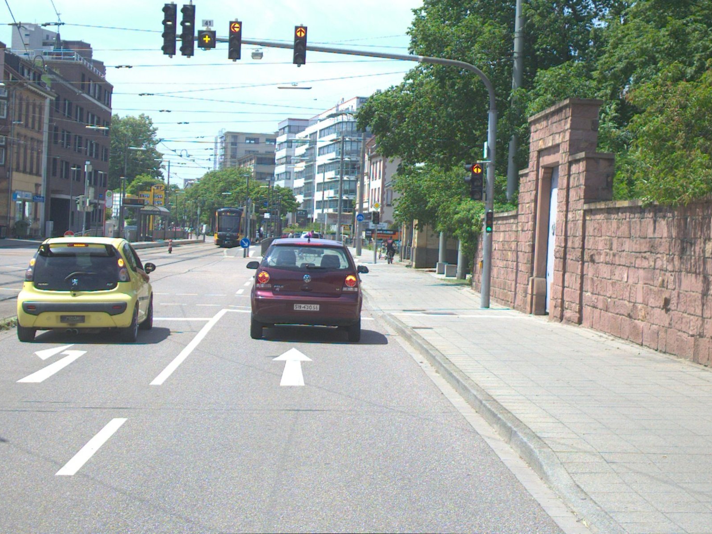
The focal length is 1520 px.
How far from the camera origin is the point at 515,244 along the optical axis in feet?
117

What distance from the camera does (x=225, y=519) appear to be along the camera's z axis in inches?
324

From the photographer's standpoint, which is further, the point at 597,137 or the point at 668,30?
the point at 668,30

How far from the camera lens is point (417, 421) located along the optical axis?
503 inches

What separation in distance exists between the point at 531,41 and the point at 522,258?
10.1 m

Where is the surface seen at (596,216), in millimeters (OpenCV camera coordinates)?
(3929, -815, 24958)

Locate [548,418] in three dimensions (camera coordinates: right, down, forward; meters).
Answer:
(1.50, 1.18, 11.97)

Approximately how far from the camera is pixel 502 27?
41717 millimetres

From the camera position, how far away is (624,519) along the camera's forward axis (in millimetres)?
8214

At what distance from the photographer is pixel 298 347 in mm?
20126

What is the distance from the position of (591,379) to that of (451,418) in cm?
295

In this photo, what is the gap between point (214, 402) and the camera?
13.9m

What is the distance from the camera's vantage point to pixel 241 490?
9.15 metres

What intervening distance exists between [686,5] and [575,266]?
9004 millimetres

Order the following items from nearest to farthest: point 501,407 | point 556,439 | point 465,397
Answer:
point 556,439, point 501,407, point 465,397

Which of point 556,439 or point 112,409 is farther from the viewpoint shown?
point 112,409

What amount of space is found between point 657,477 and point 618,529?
5.18ft

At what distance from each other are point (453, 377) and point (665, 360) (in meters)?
2.91

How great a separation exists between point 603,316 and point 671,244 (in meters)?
4.74

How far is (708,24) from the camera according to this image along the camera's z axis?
31.9m

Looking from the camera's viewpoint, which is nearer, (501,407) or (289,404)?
(501,407)

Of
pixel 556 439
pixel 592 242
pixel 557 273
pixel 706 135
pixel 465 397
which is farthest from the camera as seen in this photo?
pixel 557 273

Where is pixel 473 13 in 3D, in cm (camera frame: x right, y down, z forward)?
(343, -736, 4461)
